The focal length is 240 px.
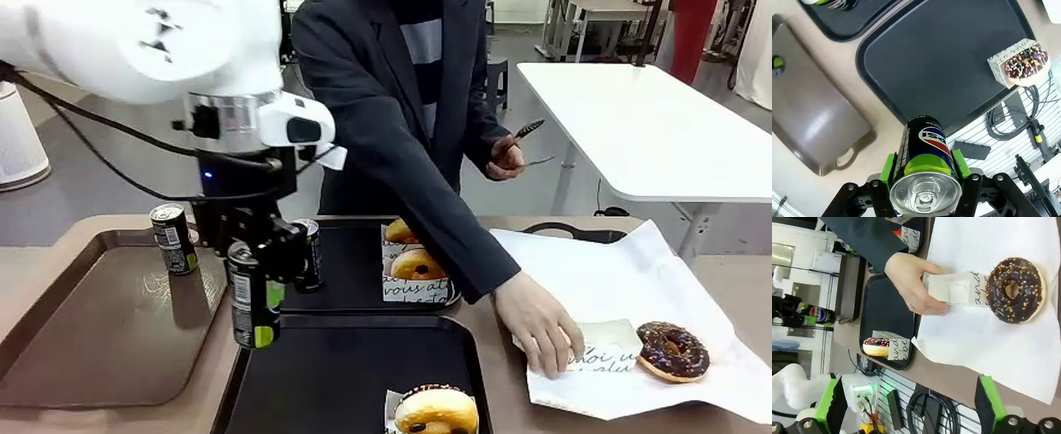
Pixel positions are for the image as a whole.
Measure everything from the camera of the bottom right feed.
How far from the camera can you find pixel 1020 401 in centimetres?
32.9

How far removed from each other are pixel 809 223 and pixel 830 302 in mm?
1291

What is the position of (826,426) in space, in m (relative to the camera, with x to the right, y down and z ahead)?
(-0.039, 0.045, 0.096)

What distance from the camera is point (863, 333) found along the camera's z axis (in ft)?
2.512

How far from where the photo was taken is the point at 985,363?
0.375m

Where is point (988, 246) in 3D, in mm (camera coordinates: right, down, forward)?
(122, -130, 381)

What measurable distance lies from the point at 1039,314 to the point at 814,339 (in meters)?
3.655

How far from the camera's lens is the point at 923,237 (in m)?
0.544

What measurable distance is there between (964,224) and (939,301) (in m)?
0.154

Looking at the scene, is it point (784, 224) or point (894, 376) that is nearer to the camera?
point (894, 376)

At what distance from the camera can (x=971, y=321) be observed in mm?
406

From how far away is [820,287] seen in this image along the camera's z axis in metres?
3.463

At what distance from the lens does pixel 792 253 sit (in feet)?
10.446

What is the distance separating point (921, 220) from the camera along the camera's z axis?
543 mm

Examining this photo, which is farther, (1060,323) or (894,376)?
(894,376)

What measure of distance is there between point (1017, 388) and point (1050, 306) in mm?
122

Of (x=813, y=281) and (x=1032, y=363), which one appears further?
(x=813, y=281)

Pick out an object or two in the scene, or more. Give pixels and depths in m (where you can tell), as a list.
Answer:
- chocolate-iced donut (1015,290): 0.315 m
- empty sleeve (956,288)
